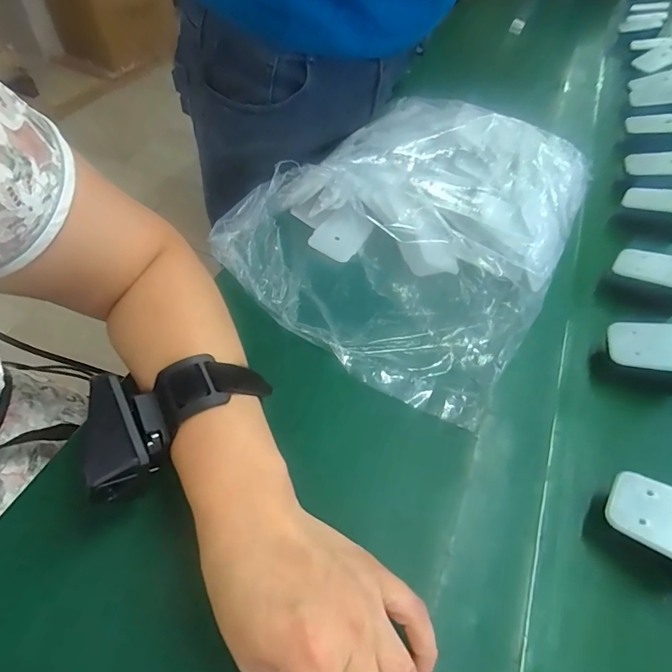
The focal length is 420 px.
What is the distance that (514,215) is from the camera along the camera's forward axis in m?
0.357

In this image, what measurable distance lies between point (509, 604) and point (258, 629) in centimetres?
14.1

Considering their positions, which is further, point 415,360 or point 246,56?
point 246,56

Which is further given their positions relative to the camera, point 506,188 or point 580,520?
point 506,188

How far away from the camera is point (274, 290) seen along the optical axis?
13.39 inches

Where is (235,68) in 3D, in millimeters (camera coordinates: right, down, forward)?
(-98, -261, 405)

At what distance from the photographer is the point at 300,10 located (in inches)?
14.19

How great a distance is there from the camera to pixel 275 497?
0.213 metres

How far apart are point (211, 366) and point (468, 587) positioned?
192 millimetres

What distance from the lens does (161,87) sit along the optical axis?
1.692 meters

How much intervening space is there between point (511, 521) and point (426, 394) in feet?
0.315

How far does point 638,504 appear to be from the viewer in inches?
9.75

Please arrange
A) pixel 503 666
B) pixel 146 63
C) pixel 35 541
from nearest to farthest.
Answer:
pixel 503 666
pixel 35 541
pixel 146 63

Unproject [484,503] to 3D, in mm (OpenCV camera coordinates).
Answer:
(93, 105, 262)

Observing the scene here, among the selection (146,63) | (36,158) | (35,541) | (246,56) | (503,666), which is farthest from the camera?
(146,63)

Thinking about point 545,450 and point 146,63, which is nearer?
point 545,450

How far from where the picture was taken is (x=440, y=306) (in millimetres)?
355

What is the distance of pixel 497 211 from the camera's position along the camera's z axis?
1.195 ft

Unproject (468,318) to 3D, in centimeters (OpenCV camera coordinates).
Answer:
(11.0, -1.4, 34.5)

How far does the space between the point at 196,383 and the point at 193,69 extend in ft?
1.229

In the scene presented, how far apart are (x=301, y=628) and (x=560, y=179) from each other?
40.9 centimetres

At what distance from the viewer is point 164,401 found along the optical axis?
9.11 inches

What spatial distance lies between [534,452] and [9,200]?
13.09 inches
